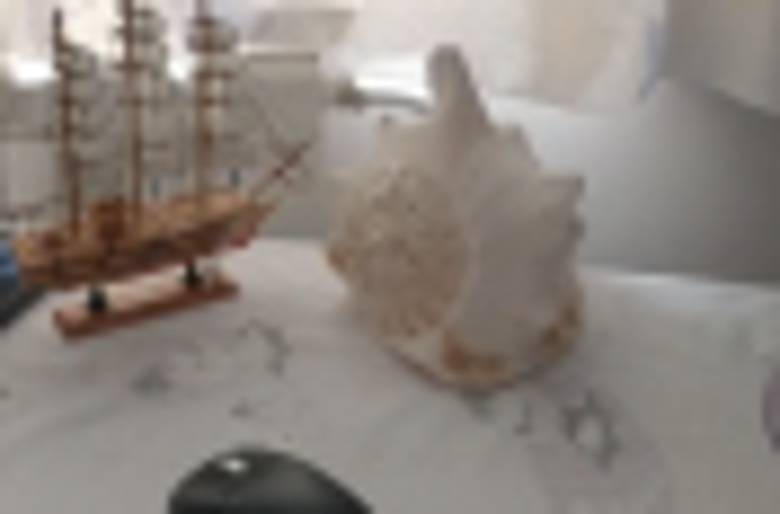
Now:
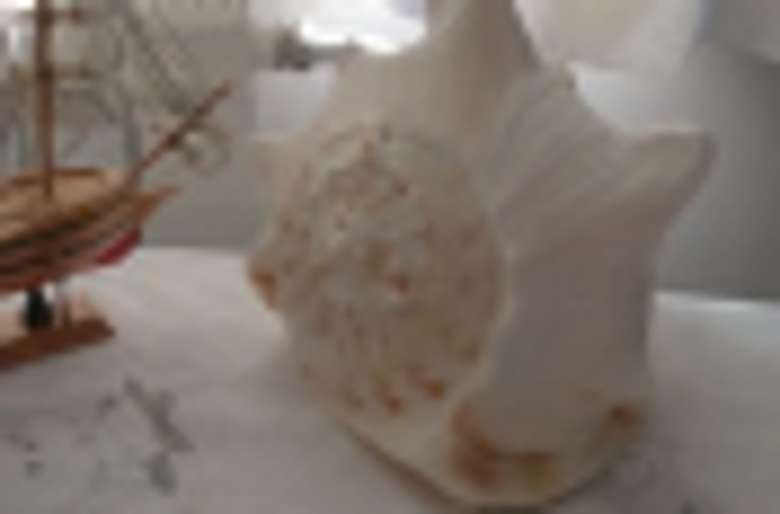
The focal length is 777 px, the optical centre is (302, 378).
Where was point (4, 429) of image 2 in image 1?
[179, 344]
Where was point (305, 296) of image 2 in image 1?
[359, 269]
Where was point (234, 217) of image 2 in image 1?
[317, 218]
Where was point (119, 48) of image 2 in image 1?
[250, 122]
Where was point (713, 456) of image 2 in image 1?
[616, 370]
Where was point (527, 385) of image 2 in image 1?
[483, 316]
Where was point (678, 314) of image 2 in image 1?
[613, 285]
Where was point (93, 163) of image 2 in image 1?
[230, 187]
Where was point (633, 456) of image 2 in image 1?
[561, 367]
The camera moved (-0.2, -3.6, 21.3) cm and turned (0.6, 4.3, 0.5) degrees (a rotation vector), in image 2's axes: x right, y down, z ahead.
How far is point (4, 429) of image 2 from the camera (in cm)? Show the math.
Same point in image 1: (179, 344)
Lens distortion: too large to triangulate
Estimated depth ≈ 29.0 cm
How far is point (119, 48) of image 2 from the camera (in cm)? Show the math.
Same point in image 1: (250, 122)
Lens distortion: too large to triangulate
Estimated depth ≈ 27.9 cm
